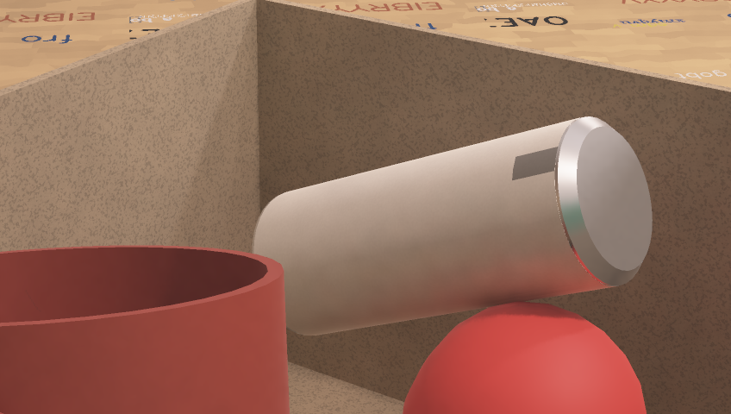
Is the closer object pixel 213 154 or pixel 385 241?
pixel 385 241

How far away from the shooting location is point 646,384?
0.53m

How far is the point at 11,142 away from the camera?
1.543 feet

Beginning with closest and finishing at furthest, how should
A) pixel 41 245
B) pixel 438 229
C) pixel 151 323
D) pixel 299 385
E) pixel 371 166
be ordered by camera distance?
1. pixel 151 323
2. pixel 438 229
3. pixel 41 245
4. pixel 371 166
5. pixel 299 385

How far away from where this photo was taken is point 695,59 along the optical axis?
1050mm

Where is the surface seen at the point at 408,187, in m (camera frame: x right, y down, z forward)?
(0.014, -0.006, 0.450)

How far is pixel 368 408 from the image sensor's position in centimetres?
59.8

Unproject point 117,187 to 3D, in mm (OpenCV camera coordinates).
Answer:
(-93, -7, 523)

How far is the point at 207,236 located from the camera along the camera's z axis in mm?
580

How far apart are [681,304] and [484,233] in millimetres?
121

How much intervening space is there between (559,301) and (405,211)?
120 mm

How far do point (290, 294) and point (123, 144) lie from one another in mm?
93

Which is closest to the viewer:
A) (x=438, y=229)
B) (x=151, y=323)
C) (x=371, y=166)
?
(x=151, y=323)

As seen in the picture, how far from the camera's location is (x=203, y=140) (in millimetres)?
563

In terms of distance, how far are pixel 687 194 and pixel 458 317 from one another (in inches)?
4.65

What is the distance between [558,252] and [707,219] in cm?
10.4

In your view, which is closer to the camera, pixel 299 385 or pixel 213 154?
pixel 213 154

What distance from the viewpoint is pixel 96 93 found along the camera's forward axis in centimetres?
50.1

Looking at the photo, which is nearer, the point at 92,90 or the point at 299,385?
the point at 92,90

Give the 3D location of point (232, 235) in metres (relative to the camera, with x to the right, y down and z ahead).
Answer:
(-0.057, 0.012, 0.596)

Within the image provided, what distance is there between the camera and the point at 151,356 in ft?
0.75

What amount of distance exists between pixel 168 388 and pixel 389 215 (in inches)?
8.88

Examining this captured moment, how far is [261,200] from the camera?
60.8 cm
